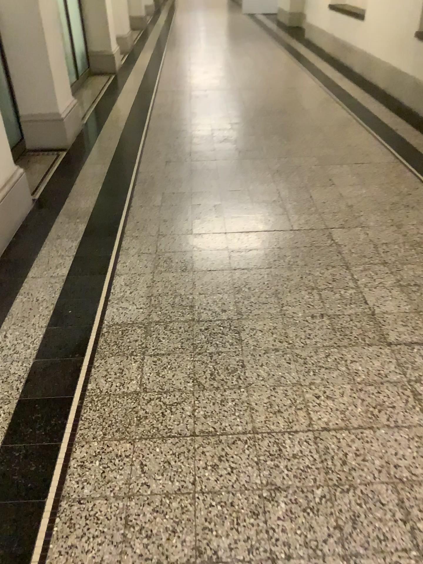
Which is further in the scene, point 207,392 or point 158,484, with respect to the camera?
point 207,392

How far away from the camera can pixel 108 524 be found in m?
1.31

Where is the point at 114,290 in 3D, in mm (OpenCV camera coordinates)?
(-461, 72, 2240)

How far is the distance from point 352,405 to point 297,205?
161cm

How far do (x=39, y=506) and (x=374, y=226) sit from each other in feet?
7.28

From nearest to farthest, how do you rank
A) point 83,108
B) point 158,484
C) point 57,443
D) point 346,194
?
point 158,484 → point 57,443 → point 346,194 → point 83,108

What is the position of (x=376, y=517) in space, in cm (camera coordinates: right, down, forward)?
(47, 68, 132)

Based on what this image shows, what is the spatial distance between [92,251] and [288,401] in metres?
1.39

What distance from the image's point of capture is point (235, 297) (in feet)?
7.17

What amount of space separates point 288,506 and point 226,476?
20 cm

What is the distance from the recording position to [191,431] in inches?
61.7

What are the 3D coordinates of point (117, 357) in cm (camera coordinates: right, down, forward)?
(-38, 32, 187)

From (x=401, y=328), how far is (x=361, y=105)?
3.57m

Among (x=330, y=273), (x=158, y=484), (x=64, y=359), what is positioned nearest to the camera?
(x=158, y=484)

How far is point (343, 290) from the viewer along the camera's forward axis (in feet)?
7.28

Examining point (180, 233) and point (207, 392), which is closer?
point (207, 392)

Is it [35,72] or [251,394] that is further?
[35,72]

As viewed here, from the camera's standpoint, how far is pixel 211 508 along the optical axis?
134 cm

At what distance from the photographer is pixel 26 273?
2.36 meters

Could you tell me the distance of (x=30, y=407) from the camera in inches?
65.1

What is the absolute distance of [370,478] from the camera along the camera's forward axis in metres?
1.42

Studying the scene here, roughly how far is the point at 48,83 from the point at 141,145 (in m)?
0.87

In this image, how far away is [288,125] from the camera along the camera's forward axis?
436cm
